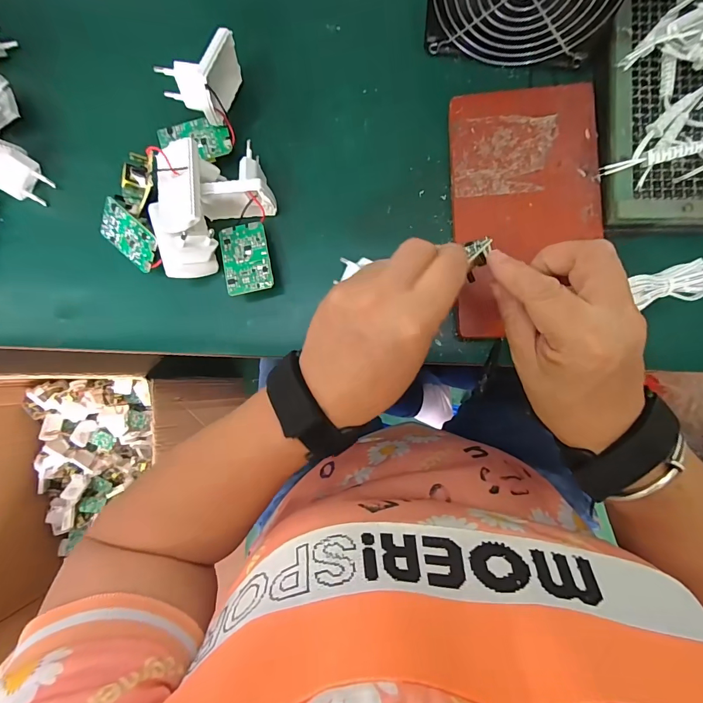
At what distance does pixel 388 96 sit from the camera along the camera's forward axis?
302 mm

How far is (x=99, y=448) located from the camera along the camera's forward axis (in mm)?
921

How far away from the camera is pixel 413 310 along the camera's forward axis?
177 mm

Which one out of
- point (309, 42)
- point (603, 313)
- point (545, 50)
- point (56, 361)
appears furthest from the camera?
point (56, 361)

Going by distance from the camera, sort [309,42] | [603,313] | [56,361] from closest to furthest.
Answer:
[603,313], [309,42], [56,361]

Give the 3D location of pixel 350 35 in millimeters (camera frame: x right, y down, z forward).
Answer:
(-1, -255, 310)

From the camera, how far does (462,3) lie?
0.828 ft

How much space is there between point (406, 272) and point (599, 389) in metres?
0.11

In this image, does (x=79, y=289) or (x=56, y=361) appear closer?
(x=79, y=289)

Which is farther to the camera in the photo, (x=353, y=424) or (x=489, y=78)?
(x=489, y=78)

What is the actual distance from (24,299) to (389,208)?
319 millimetres

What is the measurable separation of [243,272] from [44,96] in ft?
0.81

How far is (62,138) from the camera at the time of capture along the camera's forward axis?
328 mm

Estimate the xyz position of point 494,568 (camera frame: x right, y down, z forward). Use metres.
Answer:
(0.070, 0.106, 0.187)

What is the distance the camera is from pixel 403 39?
12.00 inches

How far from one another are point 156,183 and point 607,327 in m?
0.30

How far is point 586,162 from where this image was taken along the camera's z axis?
26.7cm

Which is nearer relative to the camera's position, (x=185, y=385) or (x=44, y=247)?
(x=44, y=247)

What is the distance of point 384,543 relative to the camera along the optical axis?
19.3 cm

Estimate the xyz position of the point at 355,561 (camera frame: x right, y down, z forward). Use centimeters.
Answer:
(0.2, 10.0, 18.2)

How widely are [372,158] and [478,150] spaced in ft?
0.26

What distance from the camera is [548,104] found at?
0.897 ft

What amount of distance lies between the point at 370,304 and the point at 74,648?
201 mm
